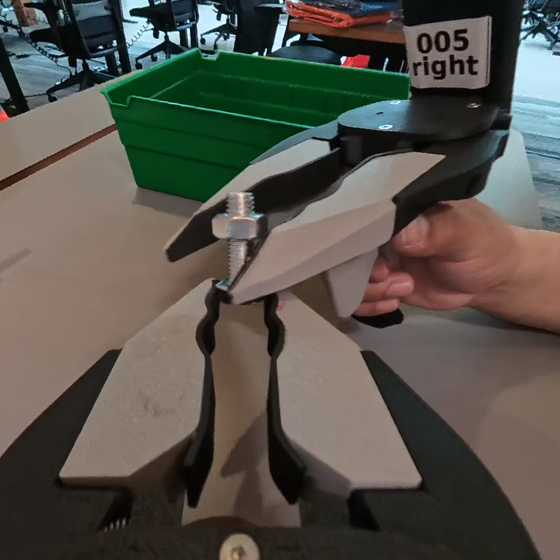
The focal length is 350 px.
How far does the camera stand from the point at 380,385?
85mm

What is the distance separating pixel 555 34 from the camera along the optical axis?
5337mm

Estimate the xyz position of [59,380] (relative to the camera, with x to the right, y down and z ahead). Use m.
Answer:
(-0.152, 0.070, 0.216)

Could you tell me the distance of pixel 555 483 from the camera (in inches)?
8.23

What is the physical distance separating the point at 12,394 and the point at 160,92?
0.374 metres

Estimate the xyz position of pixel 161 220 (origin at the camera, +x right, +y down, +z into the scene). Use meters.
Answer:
(-0.131, -0.062, 0.369)

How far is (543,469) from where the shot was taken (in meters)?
0.214

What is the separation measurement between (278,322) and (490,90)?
160mm

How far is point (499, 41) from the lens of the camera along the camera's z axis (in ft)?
0.558

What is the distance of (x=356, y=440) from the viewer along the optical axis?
0.070 meters

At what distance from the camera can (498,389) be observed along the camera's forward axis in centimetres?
25.4

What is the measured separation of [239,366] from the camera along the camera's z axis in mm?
243

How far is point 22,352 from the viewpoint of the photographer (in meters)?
0.228

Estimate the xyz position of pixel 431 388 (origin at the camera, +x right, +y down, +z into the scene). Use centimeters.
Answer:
(10.3, 7.8, 24.8)

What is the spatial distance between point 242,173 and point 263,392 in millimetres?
140
